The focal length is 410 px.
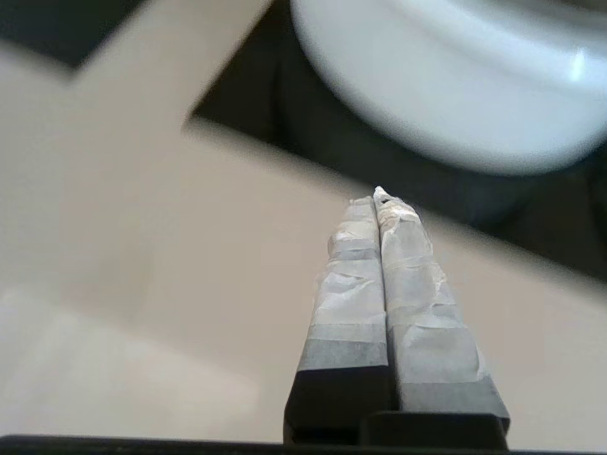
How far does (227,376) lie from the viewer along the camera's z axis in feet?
0.736

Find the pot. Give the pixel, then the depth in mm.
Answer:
[477, 101], 240 mm

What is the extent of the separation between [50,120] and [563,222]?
367mm

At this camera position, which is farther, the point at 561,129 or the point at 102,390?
the point at 561,129

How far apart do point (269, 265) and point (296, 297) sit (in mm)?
26

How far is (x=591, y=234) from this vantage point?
0.943 ft

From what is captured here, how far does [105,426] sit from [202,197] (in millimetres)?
136

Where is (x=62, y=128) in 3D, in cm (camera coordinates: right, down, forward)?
(-15.6, -6.4, 28.0)

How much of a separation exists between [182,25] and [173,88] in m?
0.067

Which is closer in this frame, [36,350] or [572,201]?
[36,350]

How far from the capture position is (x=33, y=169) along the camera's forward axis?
0.871 feet

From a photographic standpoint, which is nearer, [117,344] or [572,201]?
[117,344]

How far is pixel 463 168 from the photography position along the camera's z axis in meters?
0.299

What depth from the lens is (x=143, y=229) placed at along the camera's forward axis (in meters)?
0.256

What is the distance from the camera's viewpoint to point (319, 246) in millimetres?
263

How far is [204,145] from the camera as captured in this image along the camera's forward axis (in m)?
0.285

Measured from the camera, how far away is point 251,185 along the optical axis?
27.6cm

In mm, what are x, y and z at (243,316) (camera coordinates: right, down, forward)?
(-34, 52, 239)
